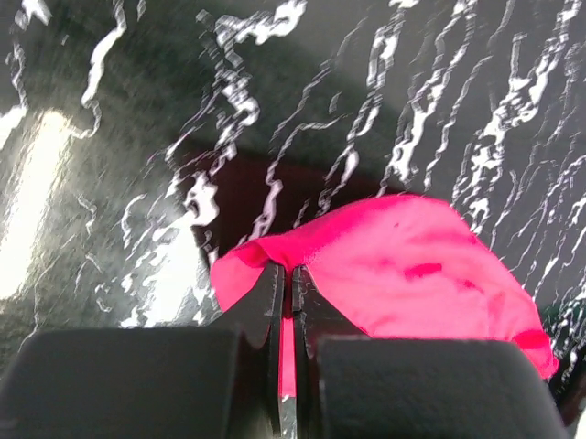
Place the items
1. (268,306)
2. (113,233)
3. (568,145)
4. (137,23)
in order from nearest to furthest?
(268,306) → (137,23) → (113,233) → (568,145)

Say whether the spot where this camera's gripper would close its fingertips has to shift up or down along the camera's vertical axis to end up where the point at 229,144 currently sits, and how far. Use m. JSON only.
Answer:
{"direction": "up", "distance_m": 0.077}

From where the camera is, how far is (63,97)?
0.701 ft

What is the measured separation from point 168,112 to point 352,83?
0.144 meters

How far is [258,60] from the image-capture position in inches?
9.94

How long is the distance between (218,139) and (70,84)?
9.5 centimetres

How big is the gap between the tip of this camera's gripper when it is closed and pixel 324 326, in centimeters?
7.0

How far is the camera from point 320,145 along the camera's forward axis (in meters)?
0.292

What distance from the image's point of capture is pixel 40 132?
0.703ft

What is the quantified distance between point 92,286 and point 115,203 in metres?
0.064

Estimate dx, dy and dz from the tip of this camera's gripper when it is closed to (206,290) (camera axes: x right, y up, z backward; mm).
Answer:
(-70, -36, -141)

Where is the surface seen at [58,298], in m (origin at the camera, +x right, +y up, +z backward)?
(-0.165, -0.053, -0.247)

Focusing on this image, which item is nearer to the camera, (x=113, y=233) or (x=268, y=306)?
(x=268, y=306)

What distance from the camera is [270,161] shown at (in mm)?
279

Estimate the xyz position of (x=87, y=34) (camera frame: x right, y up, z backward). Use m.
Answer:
(-0.123, 0.112, -0.209)

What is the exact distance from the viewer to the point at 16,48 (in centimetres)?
19.8

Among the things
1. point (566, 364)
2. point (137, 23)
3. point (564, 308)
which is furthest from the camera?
point (566, 364)

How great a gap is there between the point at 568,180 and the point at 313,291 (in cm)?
48.3

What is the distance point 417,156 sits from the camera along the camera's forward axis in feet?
1.102

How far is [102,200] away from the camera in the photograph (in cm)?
23.9

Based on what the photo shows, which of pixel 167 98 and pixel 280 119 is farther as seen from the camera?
pixel 280 119

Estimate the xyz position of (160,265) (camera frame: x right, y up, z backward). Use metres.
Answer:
(-0.101, -0.032, -0.269)

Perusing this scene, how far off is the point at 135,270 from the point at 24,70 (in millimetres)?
141

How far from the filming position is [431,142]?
0.337 meters

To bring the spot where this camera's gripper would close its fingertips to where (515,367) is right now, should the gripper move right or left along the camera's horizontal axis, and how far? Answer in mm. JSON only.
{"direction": "right", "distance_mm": 22}

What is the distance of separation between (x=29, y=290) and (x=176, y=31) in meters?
0.198

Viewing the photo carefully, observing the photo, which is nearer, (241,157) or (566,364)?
(241,157)
